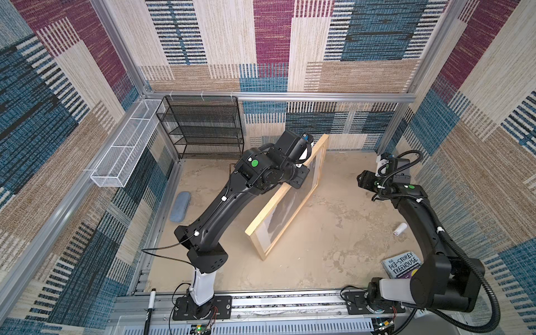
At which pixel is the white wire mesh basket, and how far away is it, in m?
(115, 167), 0.720 m
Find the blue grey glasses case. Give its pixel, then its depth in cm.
(180, 205), 98.3 cm
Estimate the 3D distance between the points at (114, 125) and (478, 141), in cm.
124.2
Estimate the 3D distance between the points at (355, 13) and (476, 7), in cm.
36.8
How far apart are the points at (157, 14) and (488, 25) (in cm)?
105.3
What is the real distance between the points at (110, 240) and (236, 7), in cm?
92.0
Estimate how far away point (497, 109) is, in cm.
61.4
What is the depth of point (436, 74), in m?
0.839
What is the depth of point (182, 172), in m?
1.164
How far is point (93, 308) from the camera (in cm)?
67.1
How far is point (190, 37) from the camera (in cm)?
78.8
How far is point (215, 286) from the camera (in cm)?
79.5
